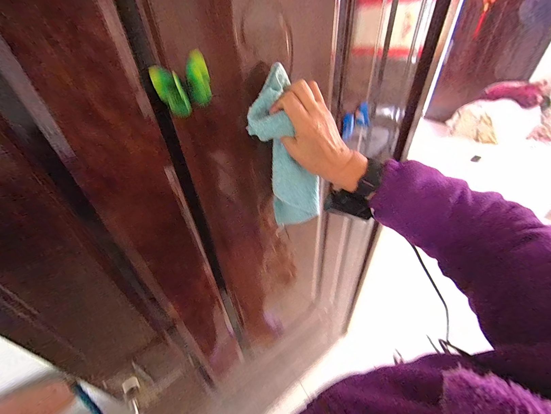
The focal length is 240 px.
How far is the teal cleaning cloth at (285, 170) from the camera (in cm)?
35.8
